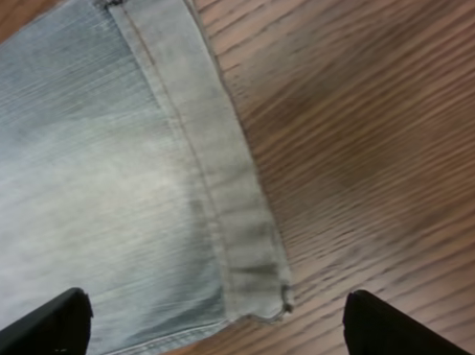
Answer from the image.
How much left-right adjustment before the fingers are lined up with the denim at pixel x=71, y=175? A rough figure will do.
8 centimeters left
